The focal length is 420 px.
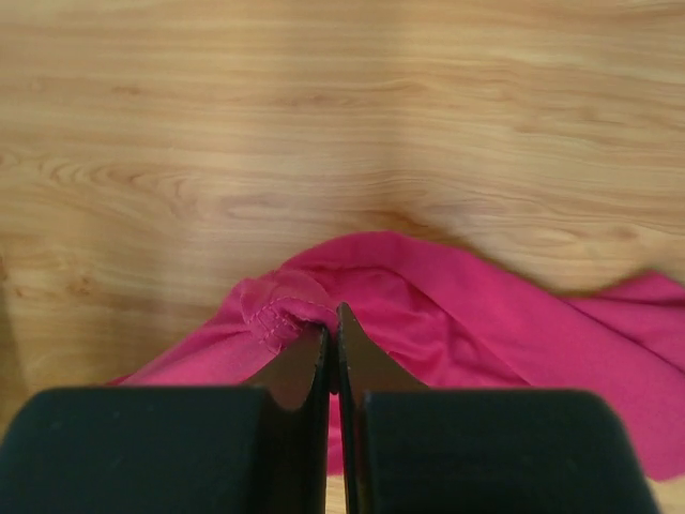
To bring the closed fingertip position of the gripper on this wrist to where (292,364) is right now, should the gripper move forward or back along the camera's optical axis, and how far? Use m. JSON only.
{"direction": "back", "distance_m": 0.061}

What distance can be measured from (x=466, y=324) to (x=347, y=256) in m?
0.096

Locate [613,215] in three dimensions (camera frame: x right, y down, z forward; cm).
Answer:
(18.3, -2.6, 27.2)

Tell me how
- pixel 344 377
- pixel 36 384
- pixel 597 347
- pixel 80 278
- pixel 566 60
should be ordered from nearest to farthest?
1. pixel 344 377
2. pixel 566 60
3. pixel 597 347
4. pixel 80 278
5. pixel 36 384

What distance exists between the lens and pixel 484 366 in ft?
0.979

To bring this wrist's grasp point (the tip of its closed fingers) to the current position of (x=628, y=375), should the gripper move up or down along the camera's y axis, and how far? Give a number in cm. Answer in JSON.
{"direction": "down", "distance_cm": 6.2}

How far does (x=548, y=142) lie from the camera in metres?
0.267

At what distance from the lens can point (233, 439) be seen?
1.24 inches

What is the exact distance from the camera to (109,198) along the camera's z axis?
342mm

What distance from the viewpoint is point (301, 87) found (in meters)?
0.288

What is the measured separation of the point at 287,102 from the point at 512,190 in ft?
0.548

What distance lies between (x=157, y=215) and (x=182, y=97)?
9.6 centimetres

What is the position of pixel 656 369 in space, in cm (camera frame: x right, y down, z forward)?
(21.6, 7.8, 27.7)

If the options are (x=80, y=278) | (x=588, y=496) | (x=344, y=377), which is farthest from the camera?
(x=80, y=278)

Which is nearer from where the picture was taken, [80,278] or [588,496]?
[588,496]

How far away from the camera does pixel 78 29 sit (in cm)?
30.7

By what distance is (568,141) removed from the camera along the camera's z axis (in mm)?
265

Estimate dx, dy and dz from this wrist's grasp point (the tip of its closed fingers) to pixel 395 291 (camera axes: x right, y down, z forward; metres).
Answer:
(0.042, 0.006, 0.144)

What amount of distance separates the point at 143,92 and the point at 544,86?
0.282 m

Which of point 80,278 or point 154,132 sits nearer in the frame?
point 154,132

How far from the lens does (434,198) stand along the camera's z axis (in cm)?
29.2

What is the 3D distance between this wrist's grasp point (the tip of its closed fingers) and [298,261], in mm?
165

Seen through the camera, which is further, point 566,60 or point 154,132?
point 154,132

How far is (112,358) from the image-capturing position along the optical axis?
388 millimetres

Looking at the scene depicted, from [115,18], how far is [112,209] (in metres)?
0.144

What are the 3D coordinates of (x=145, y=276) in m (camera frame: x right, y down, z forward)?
(-0.166, 0.019, 0.356)

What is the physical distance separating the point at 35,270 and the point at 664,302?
508 mm
